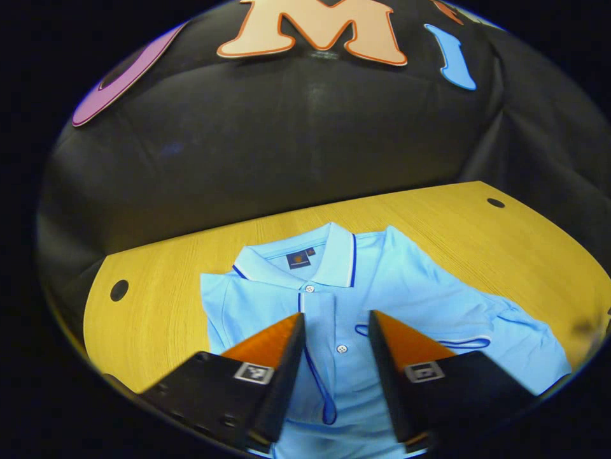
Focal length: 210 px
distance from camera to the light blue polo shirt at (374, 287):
8 in
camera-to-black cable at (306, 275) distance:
black cable not found
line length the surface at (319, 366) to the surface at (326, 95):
15 in
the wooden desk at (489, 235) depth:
9 in
